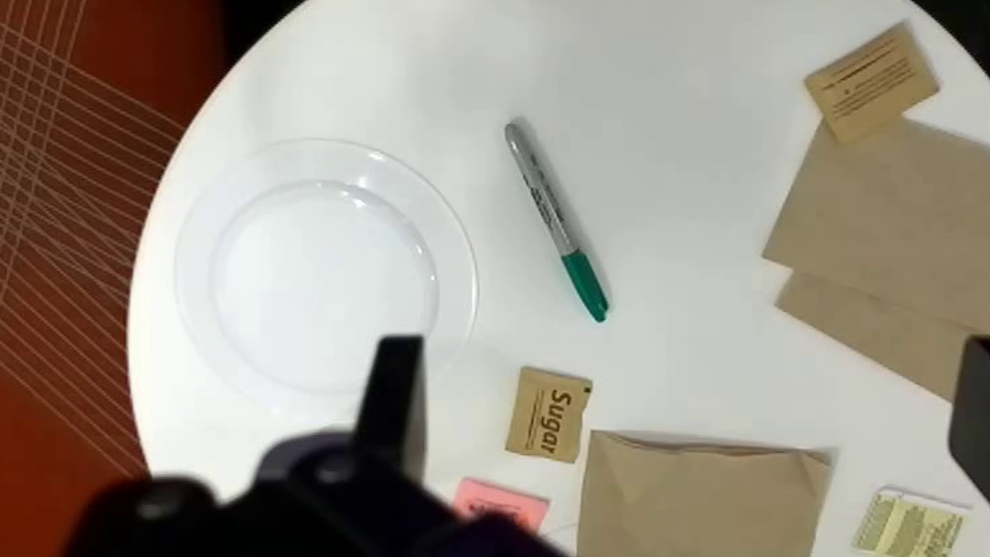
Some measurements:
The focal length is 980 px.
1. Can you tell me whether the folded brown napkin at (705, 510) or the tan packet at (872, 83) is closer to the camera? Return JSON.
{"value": "tan packet"}
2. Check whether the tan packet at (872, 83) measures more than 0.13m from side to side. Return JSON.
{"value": false}
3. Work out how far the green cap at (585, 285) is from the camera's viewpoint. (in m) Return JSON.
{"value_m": 0.599}
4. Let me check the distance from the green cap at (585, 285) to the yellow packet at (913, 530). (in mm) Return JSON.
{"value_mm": 292}
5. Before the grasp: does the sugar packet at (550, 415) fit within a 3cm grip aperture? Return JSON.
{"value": false}
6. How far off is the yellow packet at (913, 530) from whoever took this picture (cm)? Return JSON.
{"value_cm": 66.8}
